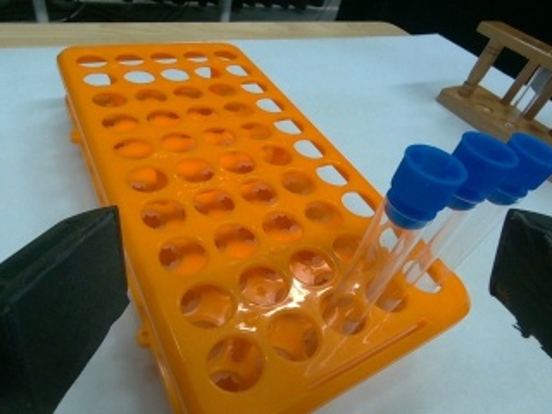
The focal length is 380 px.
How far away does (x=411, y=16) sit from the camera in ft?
4.028

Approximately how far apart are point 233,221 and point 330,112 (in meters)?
0.217

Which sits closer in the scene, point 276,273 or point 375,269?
point 375,269

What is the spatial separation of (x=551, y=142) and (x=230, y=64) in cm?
32.0

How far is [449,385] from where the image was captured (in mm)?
182

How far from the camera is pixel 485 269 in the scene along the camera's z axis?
243 millimetres

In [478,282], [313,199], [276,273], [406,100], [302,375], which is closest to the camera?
[302,375]

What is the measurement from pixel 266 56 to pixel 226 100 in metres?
0.198

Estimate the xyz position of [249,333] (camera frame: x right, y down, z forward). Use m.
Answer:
(-0.009, 0.043, 0.127)

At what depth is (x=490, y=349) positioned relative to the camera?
0.201m

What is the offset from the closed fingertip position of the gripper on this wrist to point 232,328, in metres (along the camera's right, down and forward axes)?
(-0.023, 0.033, 0.013)

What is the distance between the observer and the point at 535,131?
14.75 inches

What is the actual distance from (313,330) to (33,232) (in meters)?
0.152

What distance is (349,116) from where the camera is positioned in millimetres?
347

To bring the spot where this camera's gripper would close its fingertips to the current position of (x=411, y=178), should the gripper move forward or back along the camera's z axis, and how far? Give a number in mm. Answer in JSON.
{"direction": "back", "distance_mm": 18}

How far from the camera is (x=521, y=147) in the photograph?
0.370 feet

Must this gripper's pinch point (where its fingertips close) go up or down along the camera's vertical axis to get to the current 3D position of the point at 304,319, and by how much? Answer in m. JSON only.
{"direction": "down", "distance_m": 0.033}

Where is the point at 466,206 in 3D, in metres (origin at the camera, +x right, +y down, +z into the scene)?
(0.057, 0.000, 0.112)

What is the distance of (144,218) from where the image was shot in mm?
152

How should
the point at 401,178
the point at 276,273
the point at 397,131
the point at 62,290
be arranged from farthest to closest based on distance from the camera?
the point at 397,131 > the point at 276,273 > the point at 401,178 > the point at 62,290

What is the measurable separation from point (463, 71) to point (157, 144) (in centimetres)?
46.0

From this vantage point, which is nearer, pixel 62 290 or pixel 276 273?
pixel 62 290

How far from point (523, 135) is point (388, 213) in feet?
0.177

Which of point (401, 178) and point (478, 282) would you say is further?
point (478, 282)

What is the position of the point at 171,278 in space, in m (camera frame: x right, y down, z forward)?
(-0.037, 0.026, 0.134)

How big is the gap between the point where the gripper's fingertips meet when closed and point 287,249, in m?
0.043

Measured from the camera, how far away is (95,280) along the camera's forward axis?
0.240ft
